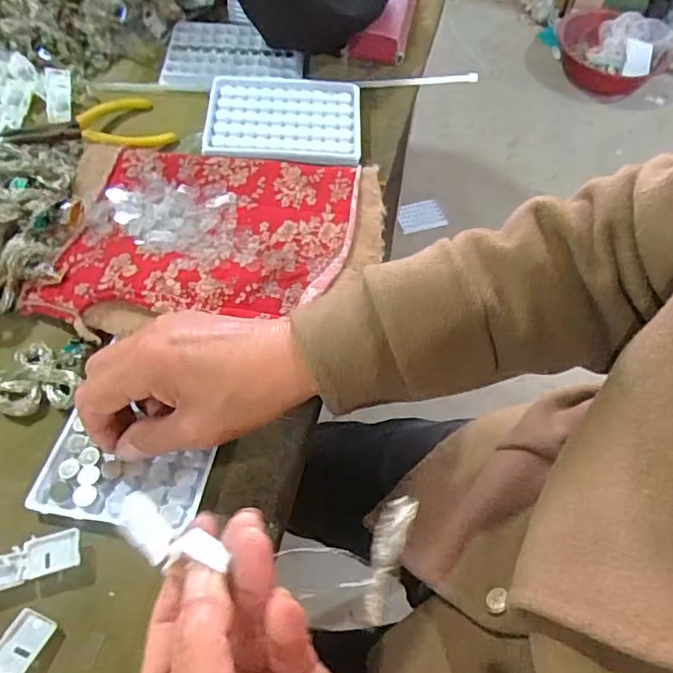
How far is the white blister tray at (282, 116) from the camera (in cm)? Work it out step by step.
Endpoints: (206, 116), (361, 130)
Physical size ~ 13.5 cm
Size in the image = sqrt((361 - 206)**2 + (130 - 116)**2) = 156 px
Focal length ~ 540 px
Distance from the camera = focal length * physical size / size in the image = 540 * 13.5 / 156 = 46.7 cm
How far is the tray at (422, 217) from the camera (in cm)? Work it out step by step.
Endpoints: (397, 221), (443, 212)
Physical size ~ 12.2 cm
Size in the image = sqrt((443 - 397)**2 + (221 - 212)**2) = 47 px
Distance from the camera = focal length * physical size / size in the image = 540 * 12.2 / 47 = 140.2 cm
